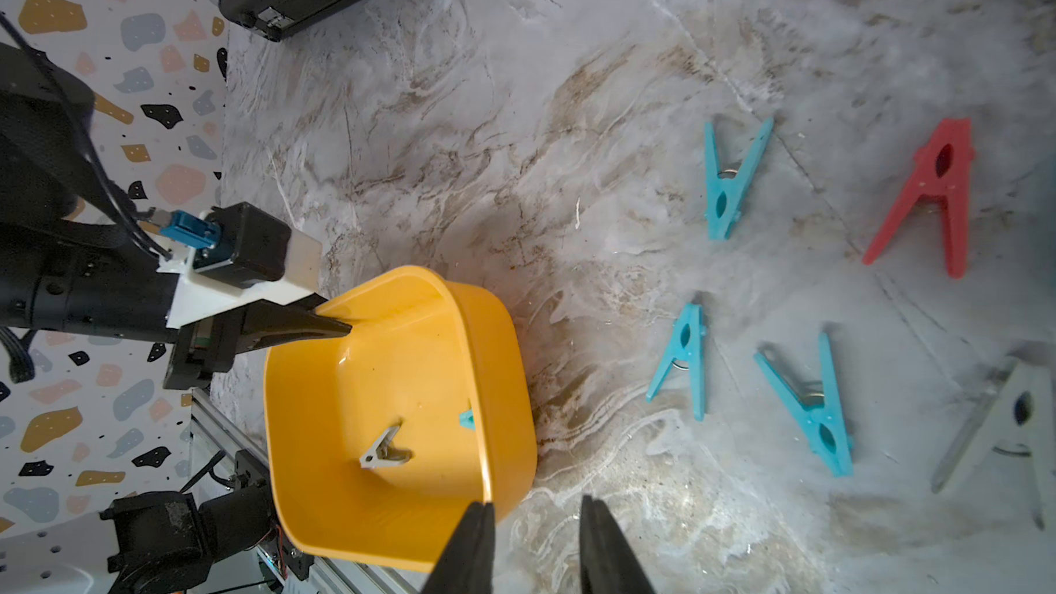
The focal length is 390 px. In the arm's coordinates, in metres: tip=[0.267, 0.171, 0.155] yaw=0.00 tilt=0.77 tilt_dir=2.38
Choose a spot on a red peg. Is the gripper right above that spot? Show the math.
Red peg: pixel (925, 198)
Where the gripper would land: (692, 409)
Gap right in the image: about 0.092 m
Gap up in the image: about 0.092 m
Image right, in the arm's axes = (cos(yaw), sin(yaw)) = (cos(0.00), sin(0.00)) = (1.000, 0.000)
Image up, in the arm's axes = (-sin(yaw), cos(yaw)) = (0.000, 1.000)
Move = gap right * image right + gap up * image up = 0.092 * (1.000, 0.000) + 0.092 * (0.000, 1.000) = (0.092, 0.092) m
Goal = tip + move = (0.267, 0.171) + (0.092, 0.092) = (0.359, 0.263) m
Distance to move = sqrt(0.092^2 + 0.092^2) = 0.130 m
Lined up (within 0.02 m)? 0.130 >= 0.02, so no
